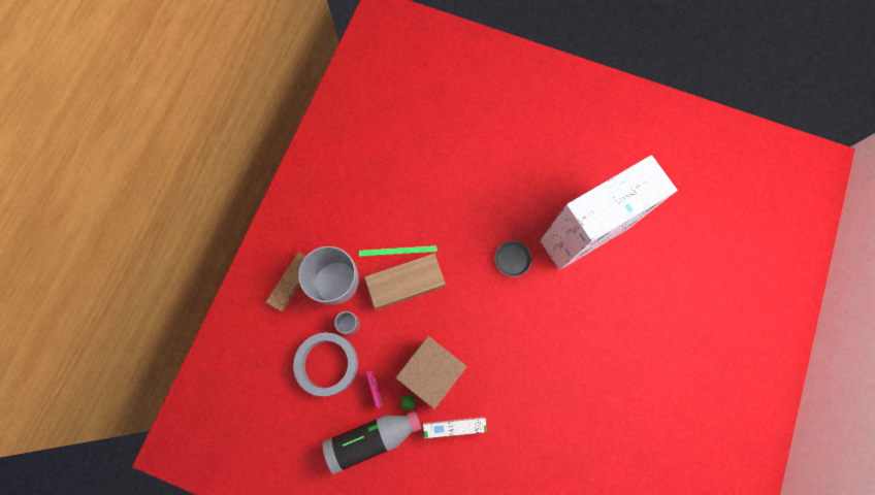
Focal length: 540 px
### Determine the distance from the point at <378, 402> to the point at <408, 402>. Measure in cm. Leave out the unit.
4.8

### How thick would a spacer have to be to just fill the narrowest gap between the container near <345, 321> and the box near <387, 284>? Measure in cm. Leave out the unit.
3.3

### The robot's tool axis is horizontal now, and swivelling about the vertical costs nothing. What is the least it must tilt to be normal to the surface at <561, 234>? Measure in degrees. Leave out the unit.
0

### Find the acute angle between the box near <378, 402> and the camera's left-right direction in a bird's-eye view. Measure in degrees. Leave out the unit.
72

